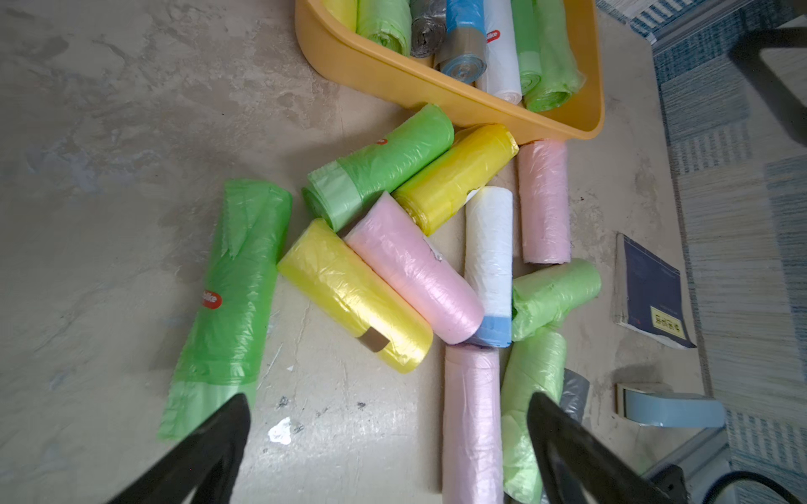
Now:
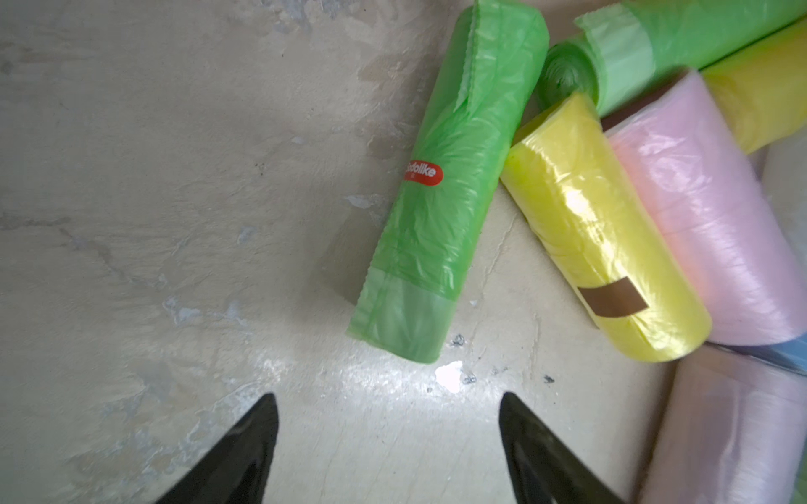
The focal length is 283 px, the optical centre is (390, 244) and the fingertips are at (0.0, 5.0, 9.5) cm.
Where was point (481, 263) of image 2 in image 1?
[291, 337]
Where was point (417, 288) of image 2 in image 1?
[213, 385]
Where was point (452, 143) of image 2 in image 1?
[225, 276]
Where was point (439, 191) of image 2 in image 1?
[220, 311]
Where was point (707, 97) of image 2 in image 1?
[395, 207]
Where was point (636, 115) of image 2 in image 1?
[357, 226]
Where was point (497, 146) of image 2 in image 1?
[262, 268]
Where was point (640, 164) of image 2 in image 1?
[368, 252]
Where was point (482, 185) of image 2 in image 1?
[259, 295]
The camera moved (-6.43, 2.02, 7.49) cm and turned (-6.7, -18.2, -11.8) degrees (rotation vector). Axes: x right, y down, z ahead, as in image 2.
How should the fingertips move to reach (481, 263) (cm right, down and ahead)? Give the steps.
In image 1: (291, 337)
Lens distortion: small
With the camera's turn undone = (291, 337) rotated by (6.7, 18.2, 11.8) degrees = (374, 286)
Shift in x = 374 - 481 = -107 px
Pixels from centre = 374 - 390 = -16 px
Depth = (focal length · move right - pixels from centre · move ahead) / shift = (283 · (-6.43) - (-16) · 7.49) / (-107) = (-1819.69 - (-119.84)) / (-107) = -1699.85 / (-107) = 15.9 cm
Right of the camera = (x - centre x) · depth / focal length = (481 - 390) · 15.9 / 283 = 5.1 cm
Down from the camera = (y - centre y) · depth / focal length = (263 - 244) · 15.9 / 283 = 1.1 cm
Offset = (right, down, depth) - fingertips = (5.1, 1.1, 15.9) - (0.0, 5.0, 9.5) = (5.1, -3.9, 6.4) cm
Would closing now pinch that exact spot? no
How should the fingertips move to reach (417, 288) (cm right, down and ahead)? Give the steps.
In image 1: (213, 385)
Lens distortion: small
With the camera's turn undone = (213, 385) rotated by (6.7, 18.2, 11.8) degrees = (307, 307)
Shift in x = 307 - 417 = -110 px
Pixels from centre = 307 - 390 = -83 px
Depth = (focal length · move right - pixels from centre · move ahead) / shift = (283 · (-6.43) - (-83) · 7.49) / (-110) = (-1819.69 - (-621.67)) / (-110) = -1198.02 / (-110) = 10.9 cm
Right of the camera = (x - centre x) · depth / focal length = (417 - 390) · 10.9 / 283 = 1.0 cm
Down from the camera = (y - centre y) · depth / focal length = (288 - 244) · 10.9 / 283 = 1.7 cm
Offset = (right, down, depth) - fingertips = (1.0, 1.7, 10.9) - (0.0, 5.0, 9.5) = (1.0, -3.3, 1.4) cm
Would closing now pinch that exact spot? no
